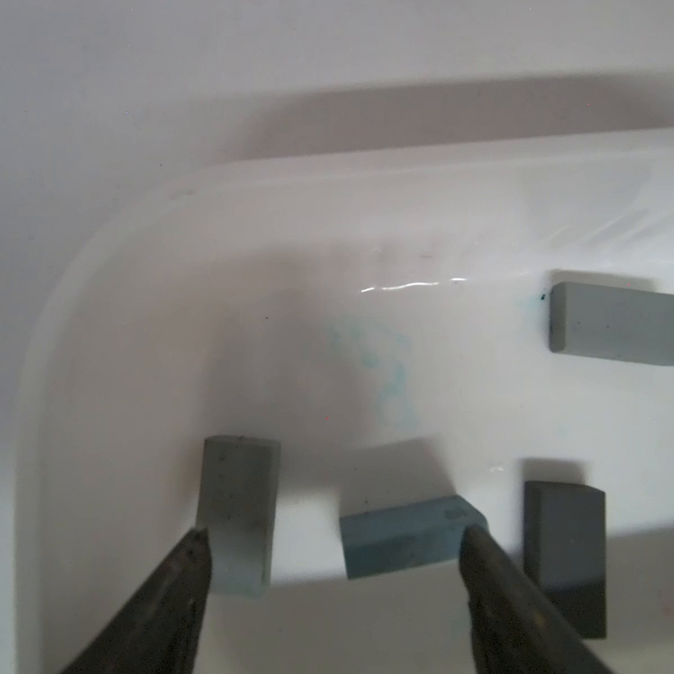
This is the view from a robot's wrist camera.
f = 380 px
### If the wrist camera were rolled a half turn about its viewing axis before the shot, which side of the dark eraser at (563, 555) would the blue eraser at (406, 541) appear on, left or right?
right

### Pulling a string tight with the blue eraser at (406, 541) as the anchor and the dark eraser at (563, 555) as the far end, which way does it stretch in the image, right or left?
right

